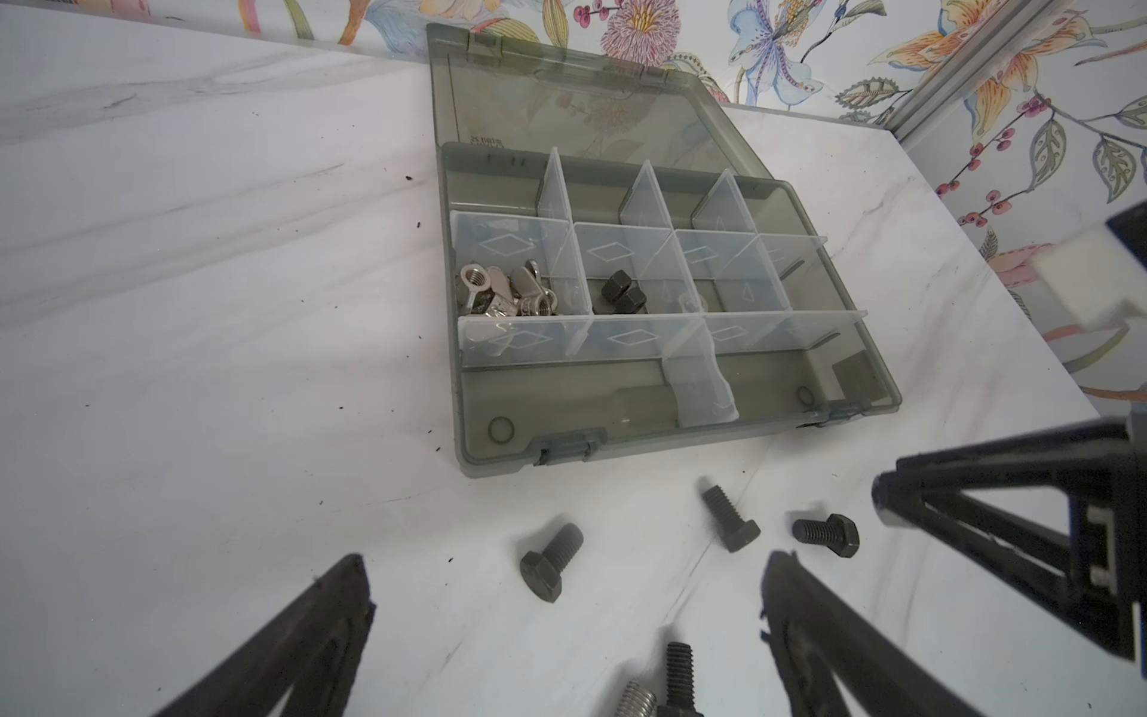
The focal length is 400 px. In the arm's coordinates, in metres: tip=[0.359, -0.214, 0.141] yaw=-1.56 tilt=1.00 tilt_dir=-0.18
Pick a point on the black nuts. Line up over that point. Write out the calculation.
Black nuts: at (620, 294)
Spot straight below the gripper: (492, 584)
Error right in the picture ≈ 0.076 m
Error up in the picture ≈ 0.171 m
Picture right, in the arm's axes = (cos(yaw), sin(yaw)) = (cos(-1.56), sin(-1.56)) = (0.011, -1.000)
Picture up, in the arm's axes = (-sin(yaw), cos(yaw)) = (1.000, 0.011)
Move = error right * picture right + error up * picture up = 0.076 * (0.011, -1.000) + 0.171 * (1.000, 0.011) = (0.172, -0.074) m
Target = tip + move = (0.359, -0.214) + (0.172, -0.074) = (0.531, -0.288) m
Distance to move = sqrt(0.172^2 + (-0.074)^2) = 0.187 m
Lined up already (within 0.02 m)? 0.187 >= 0.02, so no
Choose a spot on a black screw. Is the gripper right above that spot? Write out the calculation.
Black screw: at (550, 562)
Spot straight below the gripper: (492, 584)
Error right in the picture ≈ 0.025 m
Error up in the picture ≈ 0.009 m
Picture right, in the arm's axes = (cos(yaw), sin(yaw)) = (cos(-1.56), sin(-1.56)) = (0.011, -1.000)
Picture up, in the arm's axes = (-sin(yaw), cos(yaw)) = (1.000, 0.011)
Move = error right * picture right + error up * picture up = 0.025 * (0.011, -1.000) + 0.009 * (1.000, 0.011) = (0.009, -0.025) m
Target = tip + move = (0.359, -0.214) + (0.009, -0.025) = (0.368, -0.239) m
Distance to move = sqrt(0.009^2 + (-0.025)^2) = 0.027 m
Lined up (within 0.02 m)? 0.027 >= 0.02, so no
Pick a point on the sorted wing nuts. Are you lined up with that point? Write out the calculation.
Sorted wing nuts: at (503, 292)
Spot straight below the gripper: (492, 584)
Error right in the picture ≈ -0.009 m (measured parallel to the ground, though from here the point appears right of the landing spot)
Error up in the picture ≈ 0.148 m
Picture right, in the arm's axes = (cos(yaw), sin(yaw)) = (cos(-1.56), sin(-1.56)) = (0.011, -1.000)
Picture up, in the arm's axes = (-sin(yaw), cos(yaw)) = (1.000, 0.011)
Move = error right * picture right + error up * picture up = -0.009 * (0.011, -1.000) + 0.148 * (1.000, 0.011) = (0.148, 0.011) m
Target = tip + move = (0.359, -0.214) + (0.148, 0.011) = (0.507, -0.203) m
Distance to move = sqrt(0.148^2 + 0.011^2) = 0.148 m
Lined up (within 0.02 m)? 0.148 >= 0.02, so no
